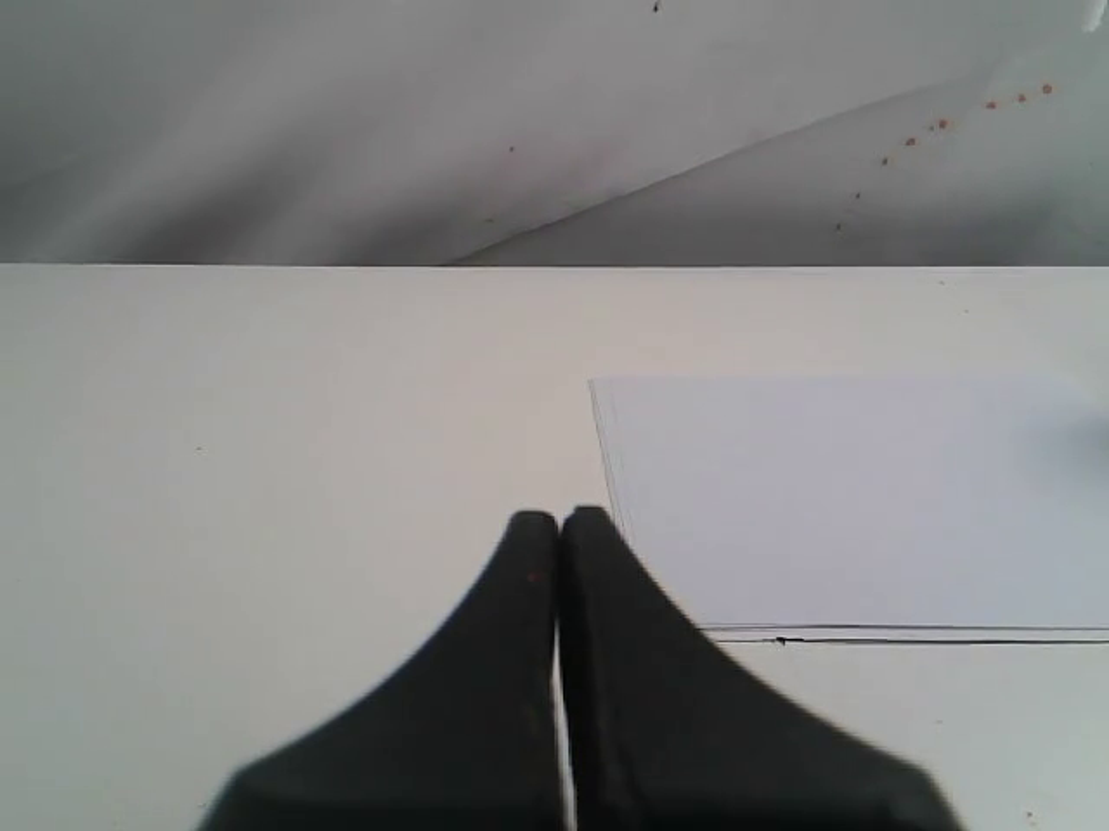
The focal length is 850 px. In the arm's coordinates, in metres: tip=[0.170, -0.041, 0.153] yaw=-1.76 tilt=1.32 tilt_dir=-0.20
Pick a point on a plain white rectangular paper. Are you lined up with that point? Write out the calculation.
Plain white rectangular paper: at (849, 501)
Spot straight below the gripper: below the image
Gap right in the image ≈ 0.166 m
Gap up in the image ≈ 0.255 m
Image right, in the arm's axes = (cos(yaw), sin(yaw)) = (cos(-1.76), sin(-1.76)) = (-0.188, -0.982)
Image up, in the arm's axes = (-sin(yaw), cos(yaw)) = (0.982, -0.188)
Move = gap right × image right + gap up × image up = 0.166 × (-0.188, -0.982) + 0.255 × (0.982, -0.188) = (0.219, -0.211) m
Goal = tip + move = (0.170, -0.041) + (0.219, -0.211) = (0.389, -0.252) m
Length of the move = √(0.219² + (-0.211)²) = 0.304 m
Lined up (within 0.02 m)? 0.304 ≥ 0.02, so no
